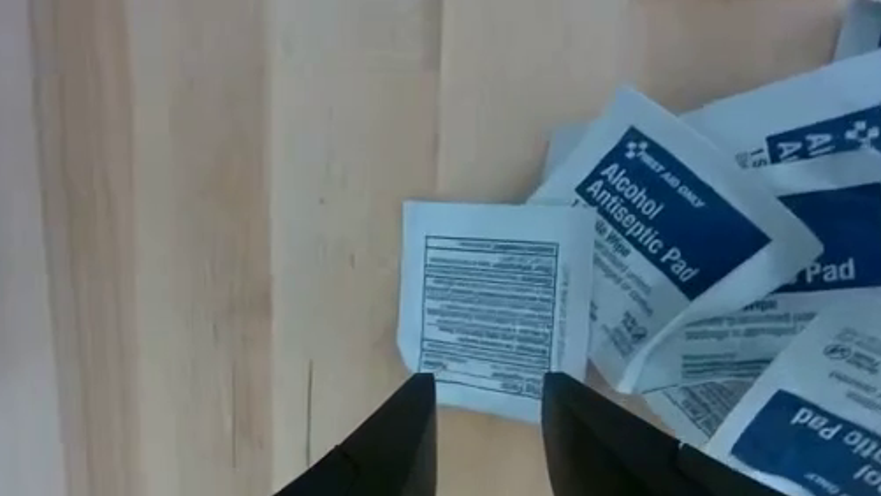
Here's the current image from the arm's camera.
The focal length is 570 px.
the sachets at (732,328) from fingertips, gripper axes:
Right 4.6 centimetres, up 1.3 centimetres, forward 0.9 centimetres.
